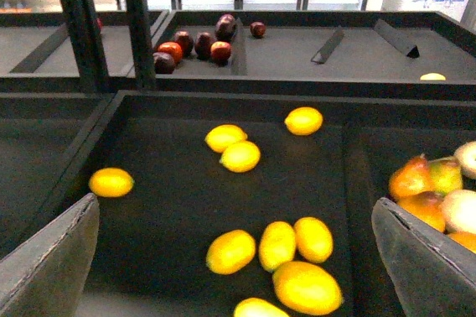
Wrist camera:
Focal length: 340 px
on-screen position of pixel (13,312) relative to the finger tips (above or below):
Below.
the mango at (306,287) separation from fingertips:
41.6 cm.
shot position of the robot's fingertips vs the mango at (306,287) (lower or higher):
Higher.
